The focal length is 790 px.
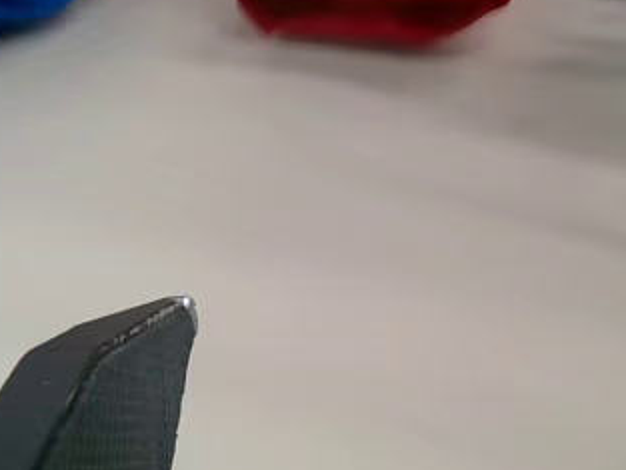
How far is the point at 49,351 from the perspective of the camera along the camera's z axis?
0.261 feet

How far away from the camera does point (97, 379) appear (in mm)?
73

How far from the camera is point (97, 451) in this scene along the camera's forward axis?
0.234 feet

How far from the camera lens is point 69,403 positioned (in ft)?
0.226

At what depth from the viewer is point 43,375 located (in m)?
0.074

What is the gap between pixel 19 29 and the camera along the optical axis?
0.483 meters

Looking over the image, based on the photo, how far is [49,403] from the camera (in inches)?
2.74
